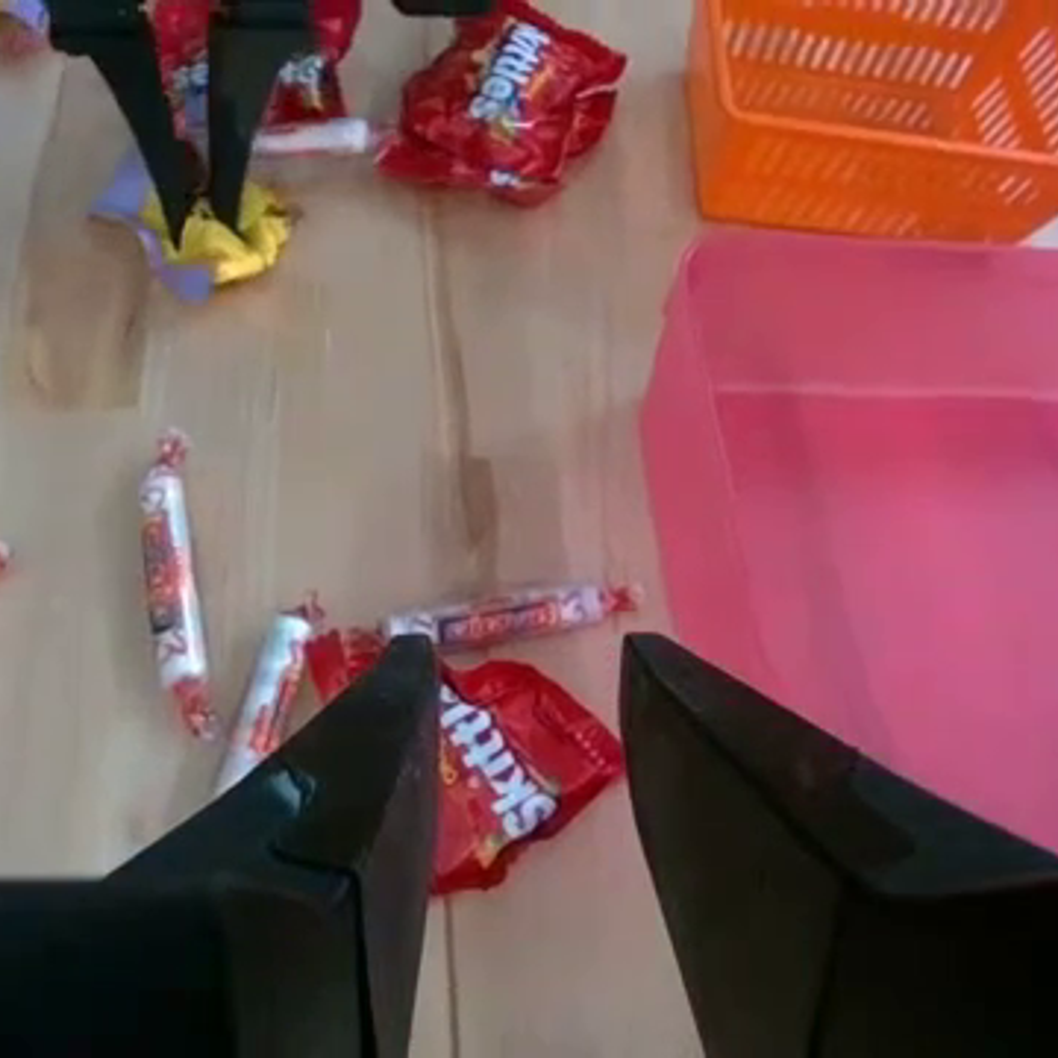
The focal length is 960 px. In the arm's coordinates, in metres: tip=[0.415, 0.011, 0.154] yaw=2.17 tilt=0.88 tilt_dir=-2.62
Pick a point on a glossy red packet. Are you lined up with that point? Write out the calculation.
Glossy red packet: pixel (512, 747)
Spot straight below the gripper: (447, 897)
Gap right in the image ≈ 0.015 m
Gap up in the image ≈ 0.034 m
Image right, in the arm's axes = (cos(yaw), sin(yaw)) = (cos(2.17), sin(2.17)) = (-0.564, 0.826)
Image up, in the arm's axes = (-sin(yaw), cos(yaw)) = (-0.826, -0.564)
Move = gap right × image right + gap up × image up = 0.015 × (-0.564, 0.826) + 0.034 × (-0.826, -0.564) = (-0.037, -0.007) m
New position = tip + move = (0.415, 0.011) + (-0.037, -0.007) = (0.378, 0.004) m
Length of the move = √((-0.037)² + (-0.007)²) = 0.038 m
Lined up (within 0.02 m)? 0.038 ≥ 0.02, so no
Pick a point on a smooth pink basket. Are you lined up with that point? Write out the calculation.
Smooth pink basket: pixel (1056, 559)
Spot straight below the gripper: (447, 897)
Gap right in the image ≈ 0.204 m
Gap up in the image ≈ 0.109 m
Image right, in the arm's axes = (cos(yaw), sin(yaw)) = (cos(2.17), sin(2.17)) = (-0.564, 0.826)
Image up, in the arm's axes = (-sin(yaw), cos(yaw)) = (-0.826, -0.564)
Move = gap right × image right + gap up × image up = 0.204 × (-0.564, 0.826) + 0.109 × (-0.826, -0.564) = (-0.205, 0.107) m
New position = tip + move = (0.415, 0.011) + (-0.205, 0.107) = (0.210, 0.118) m
Length of the move = √((-0.205)² + 0.107²) = 0.231 m
Lined up (within 0.02 m)? 0.231 ≥ 0.02, so no
